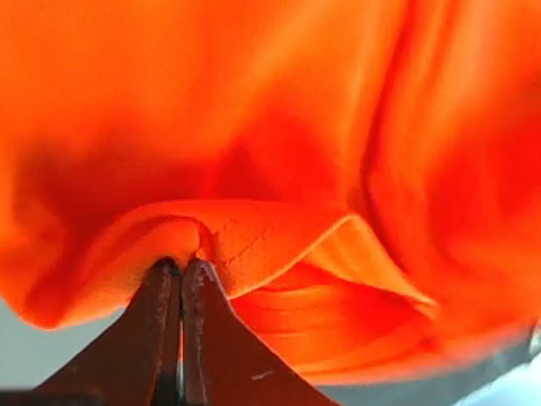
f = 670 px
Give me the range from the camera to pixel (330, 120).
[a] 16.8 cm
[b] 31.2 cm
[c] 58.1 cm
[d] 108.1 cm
a

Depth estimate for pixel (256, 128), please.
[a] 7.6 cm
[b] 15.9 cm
b

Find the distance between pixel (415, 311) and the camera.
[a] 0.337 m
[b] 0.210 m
b

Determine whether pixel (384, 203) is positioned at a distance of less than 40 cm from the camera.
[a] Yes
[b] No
a

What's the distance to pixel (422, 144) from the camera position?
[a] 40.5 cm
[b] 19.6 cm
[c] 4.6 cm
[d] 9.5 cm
b

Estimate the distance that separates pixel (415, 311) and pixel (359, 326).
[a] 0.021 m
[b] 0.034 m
a

